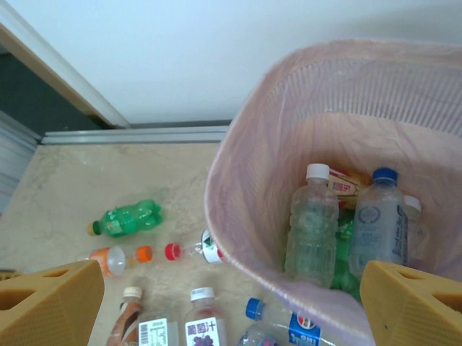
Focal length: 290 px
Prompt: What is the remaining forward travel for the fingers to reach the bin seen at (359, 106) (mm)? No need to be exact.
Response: Approximately 269 mm

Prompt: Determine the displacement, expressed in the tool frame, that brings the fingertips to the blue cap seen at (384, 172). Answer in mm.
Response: Right: 217 mm, down: 111 mm, forward: 294 mm

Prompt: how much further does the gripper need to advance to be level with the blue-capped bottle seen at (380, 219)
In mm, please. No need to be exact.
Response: Approximately 225 mm

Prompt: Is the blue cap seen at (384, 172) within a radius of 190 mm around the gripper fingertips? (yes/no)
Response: No

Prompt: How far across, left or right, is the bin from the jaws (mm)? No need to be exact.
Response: Right: 151 mm

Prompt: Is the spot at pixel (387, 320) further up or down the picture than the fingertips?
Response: Down

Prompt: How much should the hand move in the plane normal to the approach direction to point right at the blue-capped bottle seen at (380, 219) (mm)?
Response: Right: 188 mm, down: 142 mm

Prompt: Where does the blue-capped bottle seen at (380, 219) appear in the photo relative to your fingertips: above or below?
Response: Above

